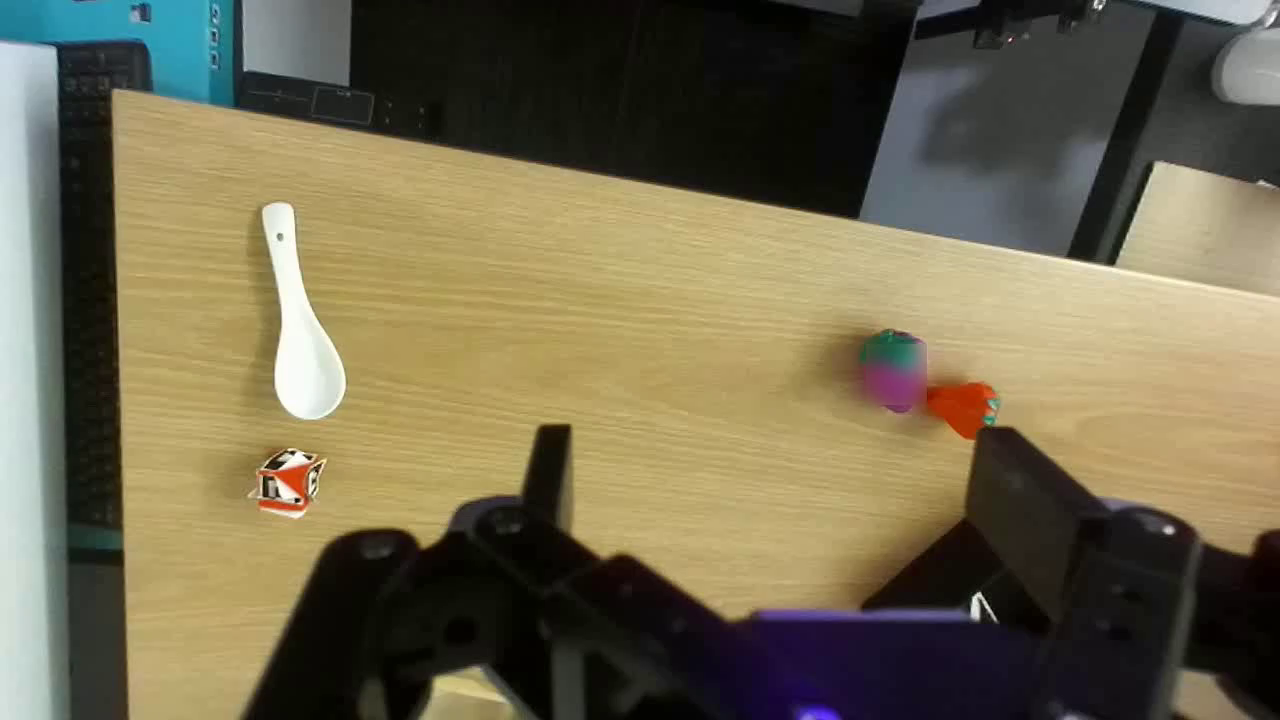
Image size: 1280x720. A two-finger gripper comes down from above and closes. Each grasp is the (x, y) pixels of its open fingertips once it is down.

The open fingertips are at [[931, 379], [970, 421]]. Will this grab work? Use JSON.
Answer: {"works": true}

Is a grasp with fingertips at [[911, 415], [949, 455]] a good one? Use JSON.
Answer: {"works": false, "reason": "misses"}

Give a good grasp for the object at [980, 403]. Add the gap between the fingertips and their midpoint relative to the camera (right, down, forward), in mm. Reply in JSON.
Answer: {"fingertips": [[932, 423], [982, 369]], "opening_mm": 57, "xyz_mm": [256, 27, 591]}

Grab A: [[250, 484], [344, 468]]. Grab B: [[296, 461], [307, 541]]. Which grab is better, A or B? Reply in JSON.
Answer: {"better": "A", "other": "finger_hits_object"}

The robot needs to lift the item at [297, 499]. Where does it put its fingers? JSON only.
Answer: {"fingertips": [[252, 453], [333, 490]]}

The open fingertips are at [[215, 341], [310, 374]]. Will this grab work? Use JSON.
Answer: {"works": false, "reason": "finger_hits_object"}

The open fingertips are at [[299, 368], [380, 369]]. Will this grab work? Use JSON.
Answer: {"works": false, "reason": "finger_hits_object"}

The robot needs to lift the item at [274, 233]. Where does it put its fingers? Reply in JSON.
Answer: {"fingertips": [[269, 312], [339, 307]]}

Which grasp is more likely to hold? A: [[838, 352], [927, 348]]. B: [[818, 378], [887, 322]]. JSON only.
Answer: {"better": "A", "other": "slips"}

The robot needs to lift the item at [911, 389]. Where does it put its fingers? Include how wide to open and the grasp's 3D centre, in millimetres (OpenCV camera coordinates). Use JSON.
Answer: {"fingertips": [[837, 379], [928, 362]], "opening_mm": 75, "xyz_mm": [189, 6, 570]}

